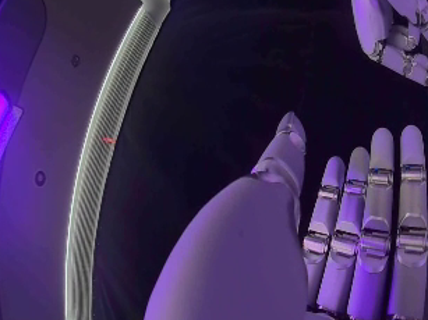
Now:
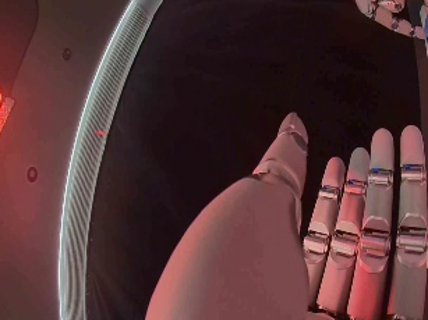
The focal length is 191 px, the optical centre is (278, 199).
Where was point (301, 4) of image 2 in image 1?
[309, 15]
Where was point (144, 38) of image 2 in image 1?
[152, 45]
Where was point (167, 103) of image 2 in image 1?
[176, 113]
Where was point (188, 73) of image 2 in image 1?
[196, 82]
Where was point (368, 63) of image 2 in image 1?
[377, 75]
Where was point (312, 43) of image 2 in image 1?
[321, 55]
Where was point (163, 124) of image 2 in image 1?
[171, 133]
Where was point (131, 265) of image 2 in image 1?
[138, 272]
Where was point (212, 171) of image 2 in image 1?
[220, 183]
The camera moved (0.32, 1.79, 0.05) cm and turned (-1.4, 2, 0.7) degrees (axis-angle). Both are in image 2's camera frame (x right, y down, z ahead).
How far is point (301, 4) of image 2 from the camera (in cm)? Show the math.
In image 1: (309, 15)
Lens distortion: too large to triangulate
Depth by eye ≈ 57.7 cm
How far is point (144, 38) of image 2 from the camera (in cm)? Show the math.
In image 1: (152, 45)
Lens distortion: too large to triangulate
Depth by eye ≈ 84.6 cm
